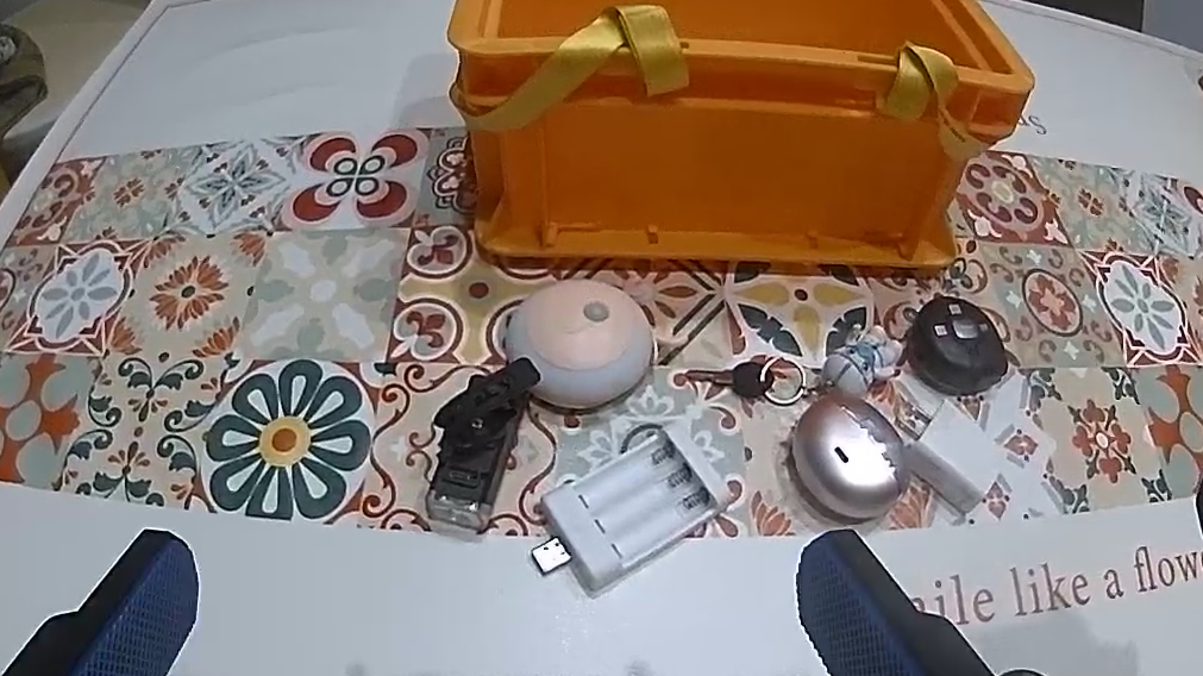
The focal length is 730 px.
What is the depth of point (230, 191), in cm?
48.2
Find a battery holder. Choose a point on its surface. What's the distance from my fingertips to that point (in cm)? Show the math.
Where the fingertips would meet: pixel (495, 520), depth ≈ 13.1 cm
Battery holder: pixel (640, 506), depth ≈ 31.7 cm
Ahead = object depth − fingertip depth = 31.7 − 13.1 = 18.6 cm
Right of the fingertips ≈ 6.5 cm
Down from the fingertips ≈ 4.4 cm
Distance = √(ahead² + right² + down²) = √(18.6² + 6.5² + 4.4²) = 20.2 cm
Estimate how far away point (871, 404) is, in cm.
31.6
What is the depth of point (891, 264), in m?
0.378
